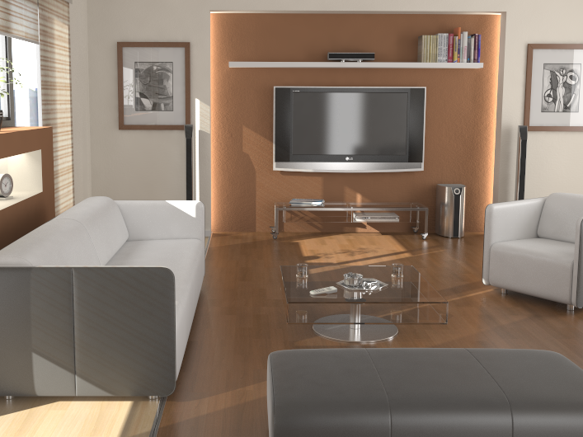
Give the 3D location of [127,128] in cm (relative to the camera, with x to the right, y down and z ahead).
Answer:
(-168, -92, 737)

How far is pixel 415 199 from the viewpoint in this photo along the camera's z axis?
794cm

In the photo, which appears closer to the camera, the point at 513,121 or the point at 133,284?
the point at 133,284

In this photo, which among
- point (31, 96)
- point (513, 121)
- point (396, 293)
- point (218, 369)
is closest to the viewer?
point (218, 369)

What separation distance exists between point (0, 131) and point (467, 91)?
16.2ft

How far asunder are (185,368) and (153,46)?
4.31 metres

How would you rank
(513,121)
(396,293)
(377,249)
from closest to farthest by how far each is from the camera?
(396,293) → (377,249) → (513,121)

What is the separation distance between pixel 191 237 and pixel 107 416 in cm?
232

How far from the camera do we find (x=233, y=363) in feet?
13.0

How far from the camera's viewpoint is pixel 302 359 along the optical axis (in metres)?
3.07

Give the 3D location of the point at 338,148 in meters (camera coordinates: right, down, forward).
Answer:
(0.49, -0.74, 7.71)

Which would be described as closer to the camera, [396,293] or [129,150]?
[396,293]

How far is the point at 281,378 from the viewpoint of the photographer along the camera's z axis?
9.41 ft

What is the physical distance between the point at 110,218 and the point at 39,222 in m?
0.67

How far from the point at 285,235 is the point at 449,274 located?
2135 mm

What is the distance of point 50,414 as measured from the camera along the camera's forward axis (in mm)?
3286

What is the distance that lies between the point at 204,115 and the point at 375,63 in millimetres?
1826

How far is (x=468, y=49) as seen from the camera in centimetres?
755

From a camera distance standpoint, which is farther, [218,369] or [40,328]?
[218,369]

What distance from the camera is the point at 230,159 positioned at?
7.76m

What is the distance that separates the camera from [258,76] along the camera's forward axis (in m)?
7.63

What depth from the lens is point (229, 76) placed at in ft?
25.0

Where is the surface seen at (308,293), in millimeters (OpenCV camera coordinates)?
(99, 432, 4274)
